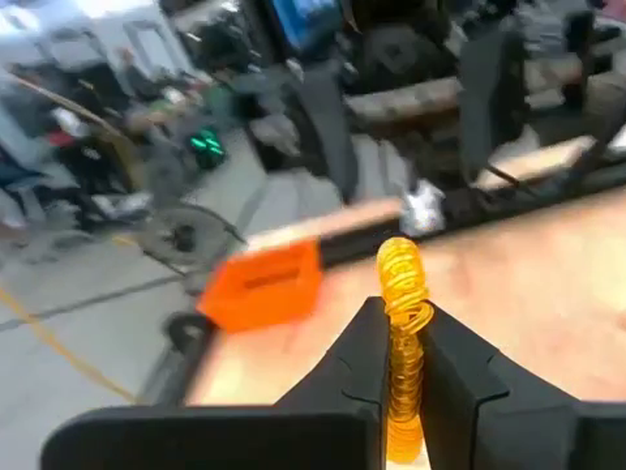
* **pixel column 129, row 281 → pixel column 12, row 125 length (centimetres):** 216
* **the orange-yellow spring keychain seen at column 403, row 280 → pixel column 454, row 289 length (centimetres):** 41
* **pixel column 74, row 234 → pixel column 4, row 330 length (centimetres):** 136
* **pixel column 181, row 216 → pixel column 67, row 73 length (centimetres):** 288
* **foreground pick, pixel column 67, row 73 vs the orange-yellow spring keychain seen at column 403, row 280:** orange-yellow spring keychain seen at column 403, row 280
* **proximity winner pixel column 74, row 234 vs pixel column 454, row 289:** pixel column 454, row 289
* **farther from viewpoint pixel column 12, row 125 vs pixel column 129, row 281:** pixel column 12, row 125
